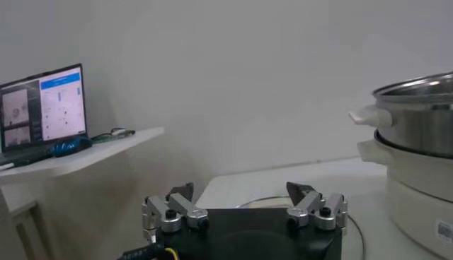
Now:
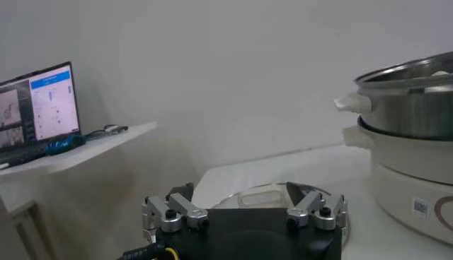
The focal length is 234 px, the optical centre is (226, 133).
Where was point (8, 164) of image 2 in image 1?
[12, 164]
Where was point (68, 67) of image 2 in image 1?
[78, 69]
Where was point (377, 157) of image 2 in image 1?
[395, 174]
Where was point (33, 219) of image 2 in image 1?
[34, 220]
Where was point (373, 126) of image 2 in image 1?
[392, 141]
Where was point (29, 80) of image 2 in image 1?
[39, 80]
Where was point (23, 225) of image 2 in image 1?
[23, 226]
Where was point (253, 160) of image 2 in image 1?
[260, 170]
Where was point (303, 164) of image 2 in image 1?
[312, 176]
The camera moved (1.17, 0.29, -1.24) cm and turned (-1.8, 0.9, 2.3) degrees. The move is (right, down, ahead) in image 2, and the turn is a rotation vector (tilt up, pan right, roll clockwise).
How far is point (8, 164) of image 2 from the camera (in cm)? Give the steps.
In image 1: (12, 164)
Lens distortion: small
Without the rotation = (12, 164) rotated by (1.8, -0.9, -2.3) degrees = (7, 166)
Parallax in y = 166 - 164 = 2 px, too small to triangulate
Estimated depth ≈ 48.8 cm
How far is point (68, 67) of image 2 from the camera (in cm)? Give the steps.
In image 1: (78, 69)
Lens distortion: small
Without the rotation = (78, 69) rotated by (1.8, -0.9, -2.3) degrees = (69, 67)
Parallax in x = 69 - 68 = 1 px, too small to triangulate
Estimated depth ≈ 75.6 cm
